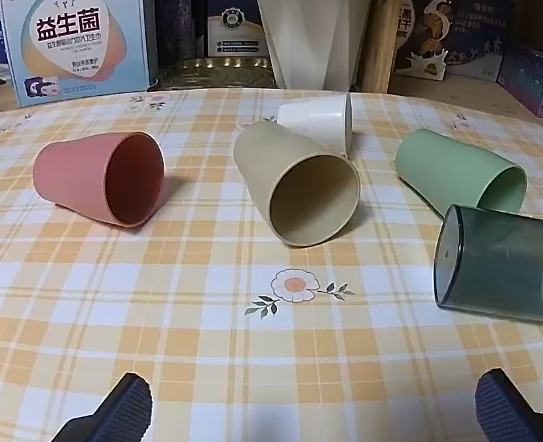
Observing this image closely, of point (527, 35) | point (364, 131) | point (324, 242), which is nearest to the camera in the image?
point (324, 242)

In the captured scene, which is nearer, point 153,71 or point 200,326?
point 200,326

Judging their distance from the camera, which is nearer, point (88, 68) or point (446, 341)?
point (446, 341)

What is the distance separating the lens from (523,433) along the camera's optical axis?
6.9cm

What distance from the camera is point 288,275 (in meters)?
0.269

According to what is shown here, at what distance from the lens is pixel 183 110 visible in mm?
490

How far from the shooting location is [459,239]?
21.4cm

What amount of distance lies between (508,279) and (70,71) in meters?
0.687

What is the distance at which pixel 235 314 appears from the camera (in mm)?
241

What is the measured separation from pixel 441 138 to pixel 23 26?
2.175ft

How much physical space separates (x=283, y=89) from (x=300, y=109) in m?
0.197

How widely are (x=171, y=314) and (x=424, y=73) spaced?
2.257ft

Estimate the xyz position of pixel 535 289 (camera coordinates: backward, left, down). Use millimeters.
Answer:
(-204, -159, 39)

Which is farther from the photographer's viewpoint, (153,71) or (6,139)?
(153,71)

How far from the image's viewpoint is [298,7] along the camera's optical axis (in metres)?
0.478

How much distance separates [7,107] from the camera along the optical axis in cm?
63.5

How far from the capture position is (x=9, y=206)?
0.332 metres

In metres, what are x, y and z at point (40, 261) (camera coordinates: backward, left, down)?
(-0.275, 0.180, 0.027)

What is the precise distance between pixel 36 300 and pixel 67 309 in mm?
30

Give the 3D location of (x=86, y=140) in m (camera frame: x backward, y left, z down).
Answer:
(-0.287, 0.145, -0.064)

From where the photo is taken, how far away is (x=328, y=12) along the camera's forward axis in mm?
478

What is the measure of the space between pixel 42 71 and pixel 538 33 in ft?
3.238

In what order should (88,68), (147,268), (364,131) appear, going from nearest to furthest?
(147,268) → (364,131) → (88,68)
